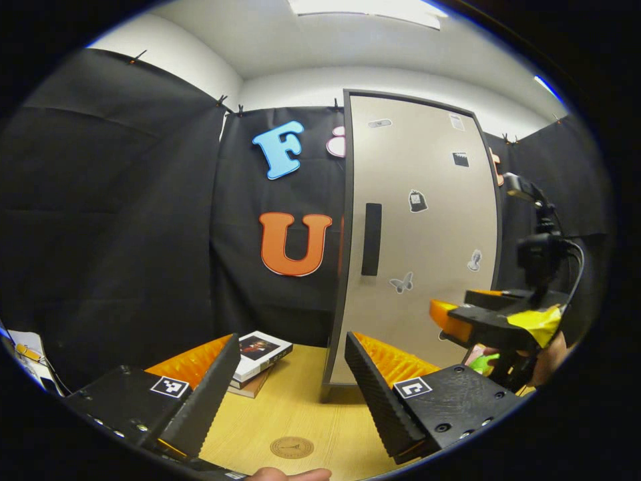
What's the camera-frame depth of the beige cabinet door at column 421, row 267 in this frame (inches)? 14.8 in
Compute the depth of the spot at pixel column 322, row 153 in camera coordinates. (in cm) 92.4 cm
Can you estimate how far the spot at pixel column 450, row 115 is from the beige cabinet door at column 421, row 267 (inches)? 17.3 in
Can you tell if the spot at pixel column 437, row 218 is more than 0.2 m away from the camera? Yes
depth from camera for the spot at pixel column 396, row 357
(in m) 0.104 m
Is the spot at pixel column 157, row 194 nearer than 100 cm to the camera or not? Yes
